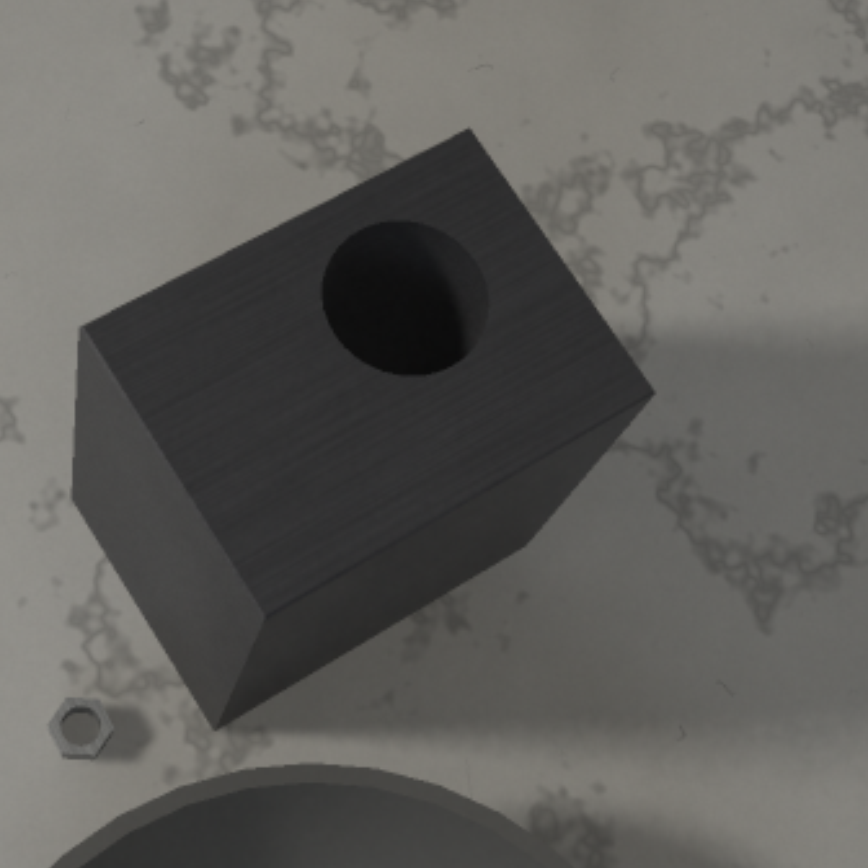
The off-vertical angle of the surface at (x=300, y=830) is 33°.
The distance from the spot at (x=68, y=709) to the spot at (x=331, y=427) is 8.3 cm.
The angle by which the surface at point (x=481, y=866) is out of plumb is 29°.
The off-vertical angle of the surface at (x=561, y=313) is 90°.
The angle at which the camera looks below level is 66°.
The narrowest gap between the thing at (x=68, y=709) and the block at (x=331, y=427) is 1.5 cm.
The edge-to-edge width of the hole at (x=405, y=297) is 2.5 cm.
